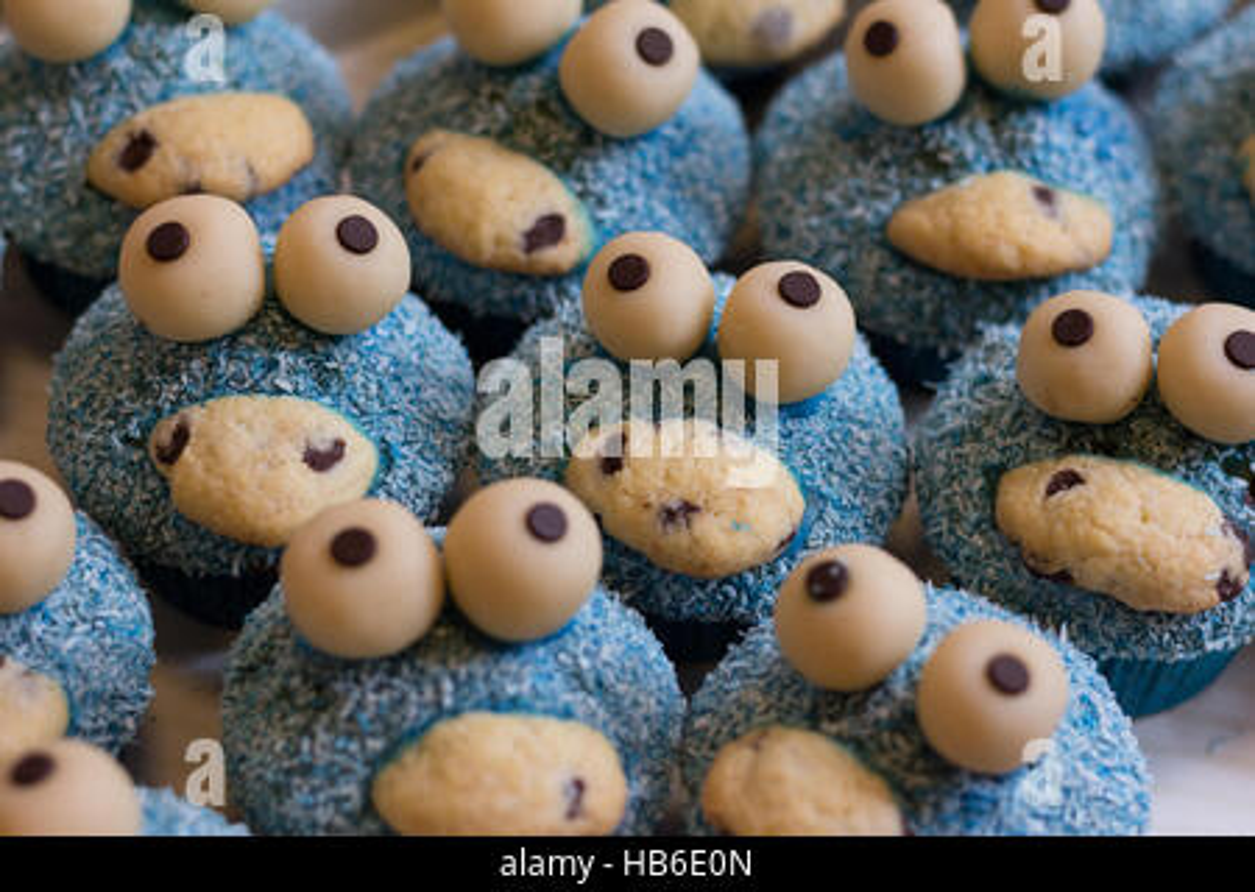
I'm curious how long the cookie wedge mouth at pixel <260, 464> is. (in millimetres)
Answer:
around 39 millimetres
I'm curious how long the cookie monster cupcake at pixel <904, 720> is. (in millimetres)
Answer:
around 68 millimetres
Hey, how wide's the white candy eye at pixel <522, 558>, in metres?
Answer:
around 0.025 metres
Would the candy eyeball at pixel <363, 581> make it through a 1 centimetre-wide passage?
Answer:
no
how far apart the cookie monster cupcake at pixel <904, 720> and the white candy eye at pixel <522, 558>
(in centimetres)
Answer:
around 6.5 centimetres
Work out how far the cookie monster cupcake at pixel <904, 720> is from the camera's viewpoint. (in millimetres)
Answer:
around 388 millimetres
